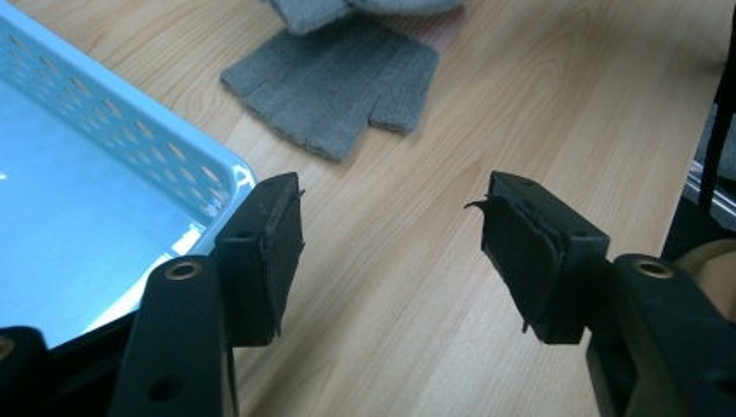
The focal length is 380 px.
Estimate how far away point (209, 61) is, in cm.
23.5
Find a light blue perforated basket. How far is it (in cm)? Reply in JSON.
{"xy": [131, 131], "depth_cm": 14.4}
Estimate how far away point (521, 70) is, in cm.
27.2
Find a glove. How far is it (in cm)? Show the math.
Position in the image: (337, 82)
Edge pixels: (260, 46), (416, 121)
Span in pixels = sqrt((416 - 260)^2 + (121 - 46)^2) = 173 px
Physical span: about 11.0 cm
Distance = focal length * physical span / span in pixels = 380 * 11.0 / 173 = 24.2 cm
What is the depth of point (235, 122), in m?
0.22
